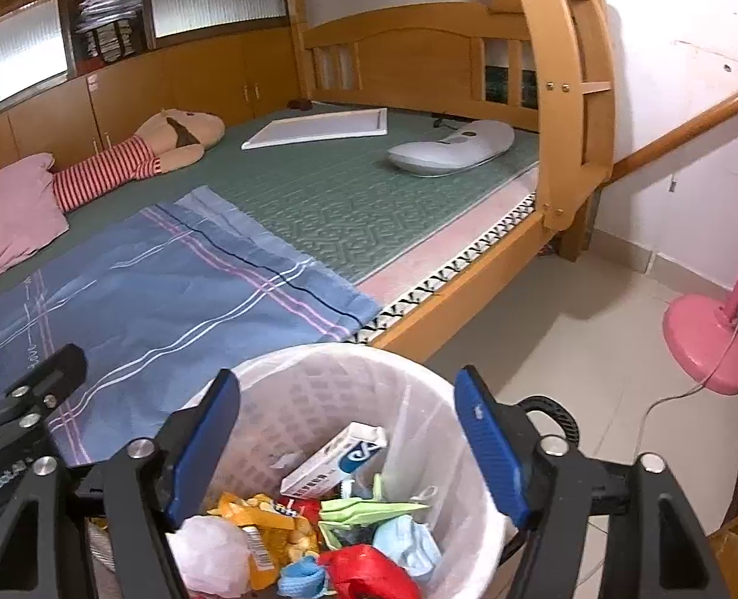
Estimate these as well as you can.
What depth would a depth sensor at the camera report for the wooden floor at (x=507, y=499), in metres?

Wooden floor not visible.

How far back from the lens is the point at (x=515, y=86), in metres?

0.972

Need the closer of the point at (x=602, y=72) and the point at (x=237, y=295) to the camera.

point at (x=237, y=295)

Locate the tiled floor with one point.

(x=564, y=362)

